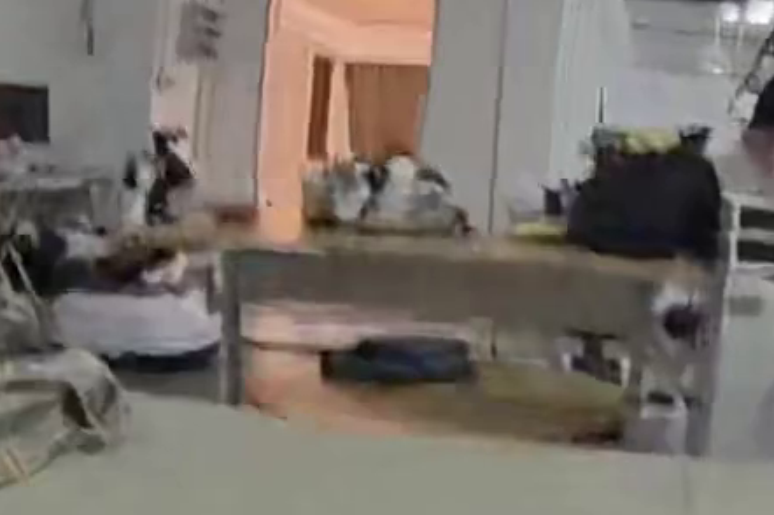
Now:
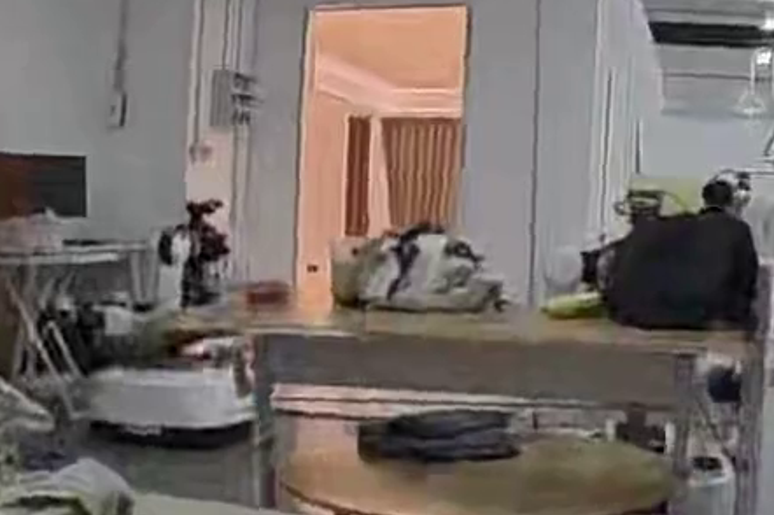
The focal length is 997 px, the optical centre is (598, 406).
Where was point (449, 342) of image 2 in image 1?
[416, 262]
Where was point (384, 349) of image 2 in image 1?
[352, 268]
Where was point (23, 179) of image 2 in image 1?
out of view
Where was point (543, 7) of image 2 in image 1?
out of view
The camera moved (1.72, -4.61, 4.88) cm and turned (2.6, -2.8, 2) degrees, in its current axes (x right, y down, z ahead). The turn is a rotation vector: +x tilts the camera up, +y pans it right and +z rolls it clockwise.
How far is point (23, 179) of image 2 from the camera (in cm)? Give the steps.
Same point in image 1: out of view, so can't triangulate
Depth by eye: about 461.6 cm
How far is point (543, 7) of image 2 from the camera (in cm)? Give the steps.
Same point in image 1: out of view, so can't triangulate
Depth by eye: about 606.7 cm
